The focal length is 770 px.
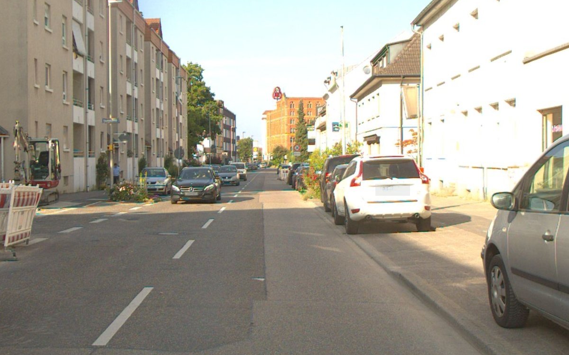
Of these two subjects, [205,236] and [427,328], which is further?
[205,236]

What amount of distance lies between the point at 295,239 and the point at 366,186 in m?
1.90

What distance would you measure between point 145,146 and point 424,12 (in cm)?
3725

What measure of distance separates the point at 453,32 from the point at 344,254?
1930cm

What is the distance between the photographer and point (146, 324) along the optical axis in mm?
7075

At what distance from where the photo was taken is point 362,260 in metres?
12.6

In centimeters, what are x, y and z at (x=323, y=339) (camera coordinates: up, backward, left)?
(-135, -676, -34)

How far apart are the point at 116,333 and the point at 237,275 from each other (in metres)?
3.71

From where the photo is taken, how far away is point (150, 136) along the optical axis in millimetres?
69462

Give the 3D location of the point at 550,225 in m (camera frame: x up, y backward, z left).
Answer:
(-0.34, -5.89, -1.99)

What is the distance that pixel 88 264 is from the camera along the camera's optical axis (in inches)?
449

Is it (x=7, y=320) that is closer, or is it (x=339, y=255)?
(x=7, y=320)

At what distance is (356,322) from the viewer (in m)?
7.51

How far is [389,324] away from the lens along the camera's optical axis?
747 centimetres

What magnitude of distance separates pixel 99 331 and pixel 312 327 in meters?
1.95

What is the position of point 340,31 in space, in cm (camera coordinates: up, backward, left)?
(604, -3318, -240)

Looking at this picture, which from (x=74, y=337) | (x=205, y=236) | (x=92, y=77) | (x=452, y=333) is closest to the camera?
(x=74, y=337)

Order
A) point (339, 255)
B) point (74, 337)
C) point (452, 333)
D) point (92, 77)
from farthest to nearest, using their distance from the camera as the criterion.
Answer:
point (92, 77), point (339, 255), point (452, 333), point (74, 337)

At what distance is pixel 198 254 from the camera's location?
12956mm

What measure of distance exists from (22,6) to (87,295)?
27.4m

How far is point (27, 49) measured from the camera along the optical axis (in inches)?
1308

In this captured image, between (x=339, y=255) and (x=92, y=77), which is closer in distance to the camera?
(x=339, y=255)

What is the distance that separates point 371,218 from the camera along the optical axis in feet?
55.3
